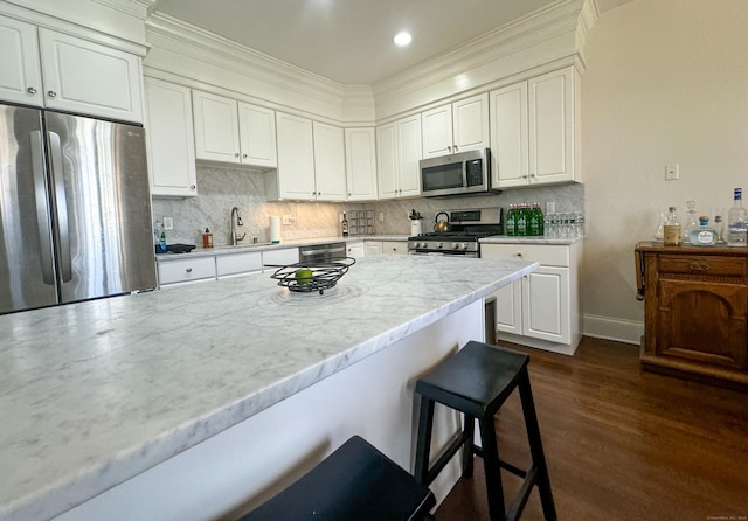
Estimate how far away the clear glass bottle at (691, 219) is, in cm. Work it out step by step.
Edges: (693, 200), (687, 242)
Real size ≈ 30.9 cm
Size in the image = sqrt((693 - 687)^2 + (242 - 200)^2) = 42 px
Focal length ≈ 350 px
Distance = focal length * real size / size in the image = 350 * 30.9 / 42 = 257.5 cm
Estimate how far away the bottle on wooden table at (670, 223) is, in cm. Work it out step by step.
Edges: (671, 206), (672, 245)
Real size ≈ 26.9 cm
Size in the image = sqrt((672 - 671)^2 + (245 - 206)^2) = 39 px
Distance = focal length * real size / size in the image = 350 * 26.9 / 39 = 241.4 cm
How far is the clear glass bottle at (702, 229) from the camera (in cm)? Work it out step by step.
Edges: (702, 215), (702, 246)
Real size ≈ 19.8 cm
Size in the image = 246 - 215 = 31 px
Distance = focal length * real size / size in the image = 350 * 19.8 / 31 = 223.5 cm
